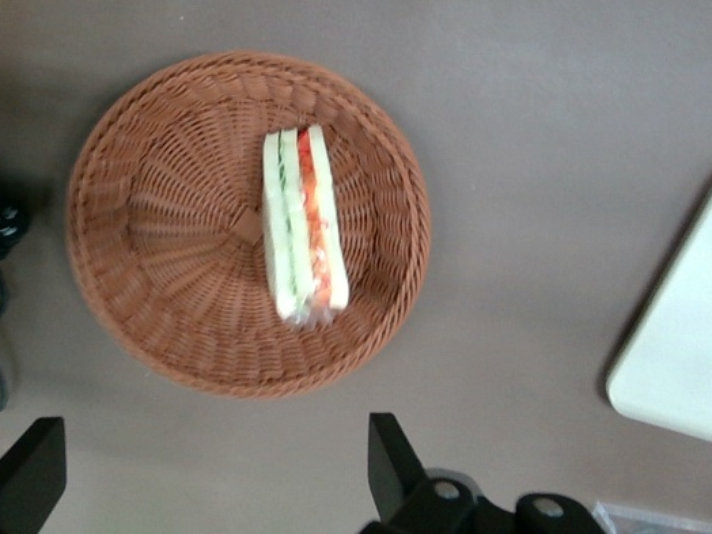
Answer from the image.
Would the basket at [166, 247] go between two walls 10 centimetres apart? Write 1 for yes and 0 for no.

0

